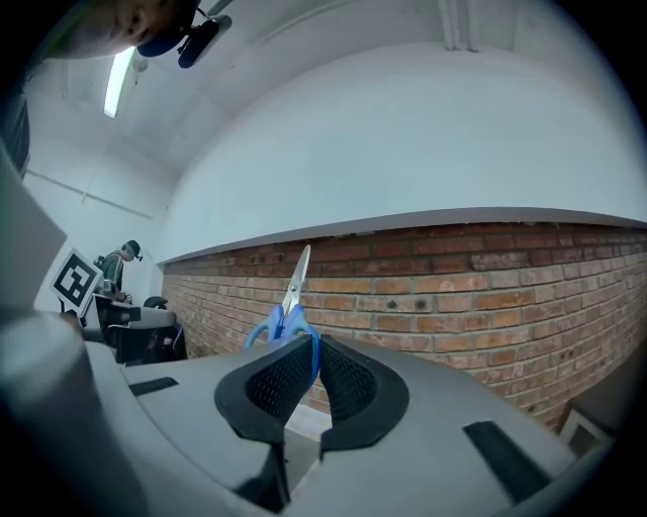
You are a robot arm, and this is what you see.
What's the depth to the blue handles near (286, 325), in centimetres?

12.1 cm

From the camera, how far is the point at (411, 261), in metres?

0.437 m

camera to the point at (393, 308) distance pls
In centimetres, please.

43.4 cm

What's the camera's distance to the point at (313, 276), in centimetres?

57.9 cm

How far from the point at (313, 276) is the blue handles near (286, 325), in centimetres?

45.7 cm

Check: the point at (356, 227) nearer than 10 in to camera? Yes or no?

no

